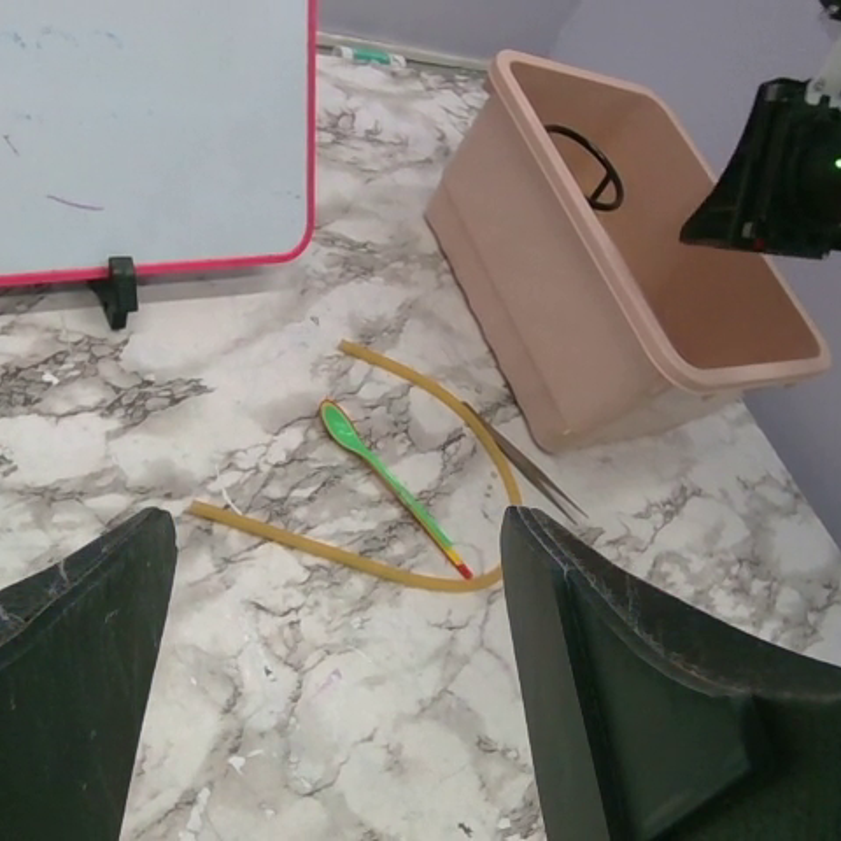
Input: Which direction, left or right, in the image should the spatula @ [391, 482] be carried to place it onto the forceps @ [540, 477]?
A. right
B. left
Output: A. right
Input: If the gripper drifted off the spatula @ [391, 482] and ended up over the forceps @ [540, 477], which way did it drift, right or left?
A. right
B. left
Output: A. right
